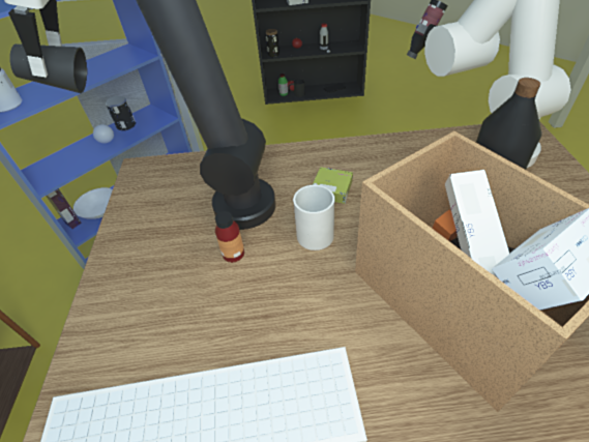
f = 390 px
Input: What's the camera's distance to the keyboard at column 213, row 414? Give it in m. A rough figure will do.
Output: That's 0.55 metres.
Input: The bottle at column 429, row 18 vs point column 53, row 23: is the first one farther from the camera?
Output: yes
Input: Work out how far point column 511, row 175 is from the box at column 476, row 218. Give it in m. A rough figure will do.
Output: Approximately 0.10 metres.
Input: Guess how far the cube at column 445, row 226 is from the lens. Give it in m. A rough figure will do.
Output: 0.63 metres from the camera.
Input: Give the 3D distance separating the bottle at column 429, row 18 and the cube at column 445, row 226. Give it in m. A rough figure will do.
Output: ~0.69 metres
